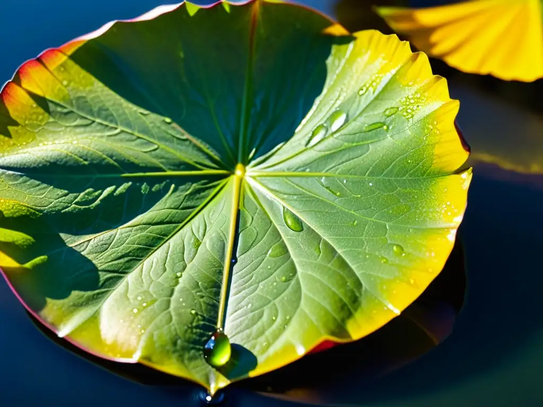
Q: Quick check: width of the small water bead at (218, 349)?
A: Measured across, the small water bead at (218, 349) comes to 0.9 centimetres.
